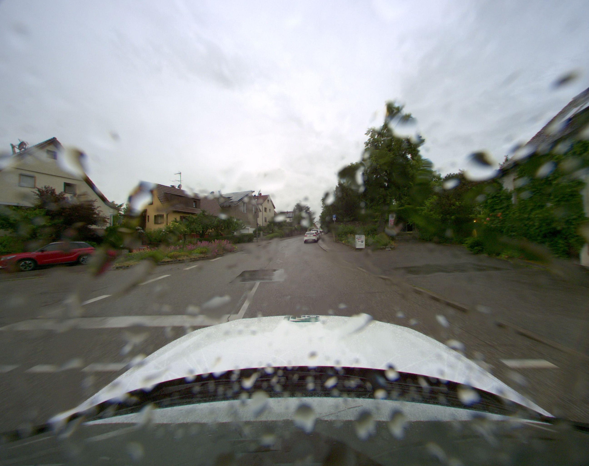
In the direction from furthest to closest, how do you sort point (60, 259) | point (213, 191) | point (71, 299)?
point (213, 191), point (60, 259), point (71, 299)

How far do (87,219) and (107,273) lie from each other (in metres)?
9.63

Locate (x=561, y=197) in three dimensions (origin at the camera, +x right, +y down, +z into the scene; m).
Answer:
(8.70, -1.11, 7.30)

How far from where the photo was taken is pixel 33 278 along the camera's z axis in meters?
9.94

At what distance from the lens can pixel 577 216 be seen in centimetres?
694

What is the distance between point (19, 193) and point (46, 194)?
11.8ft

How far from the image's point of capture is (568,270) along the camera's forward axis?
6.64 meters

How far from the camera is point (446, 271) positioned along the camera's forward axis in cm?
707

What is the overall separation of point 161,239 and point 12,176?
10.7 m

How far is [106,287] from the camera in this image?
23.6 feet

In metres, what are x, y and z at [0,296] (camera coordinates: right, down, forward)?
(-8.93, 1.92, 6.59)

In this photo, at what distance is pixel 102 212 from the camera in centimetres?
2043

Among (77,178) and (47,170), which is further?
(77,178)

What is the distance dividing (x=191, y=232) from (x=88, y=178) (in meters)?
9.93

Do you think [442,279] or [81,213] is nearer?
[442,279]

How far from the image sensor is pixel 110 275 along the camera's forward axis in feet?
31.2

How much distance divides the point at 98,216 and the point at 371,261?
799 inches

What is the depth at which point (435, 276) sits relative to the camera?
257 inches

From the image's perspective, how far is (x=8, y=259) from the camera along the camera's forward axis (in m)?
12.0

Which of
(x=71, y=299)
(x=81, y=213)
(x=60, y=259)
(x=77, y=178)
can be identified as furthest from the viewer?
(x=77, y=178)

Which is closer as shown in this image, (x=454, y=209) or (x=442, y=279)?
(x=442, y=279)

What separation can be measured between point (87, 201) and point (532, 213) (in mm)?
25624

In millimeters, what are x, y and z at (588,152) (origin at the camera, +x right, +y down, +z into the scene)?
(8619, -2325, 6545)
